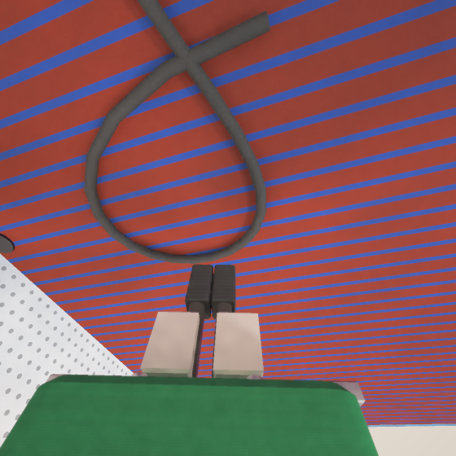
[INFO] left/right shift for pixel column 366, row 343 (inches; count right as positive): 6
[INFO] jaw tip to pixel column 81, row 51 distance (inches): 5
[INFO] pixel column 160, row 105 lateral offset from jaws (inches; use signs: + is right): -1
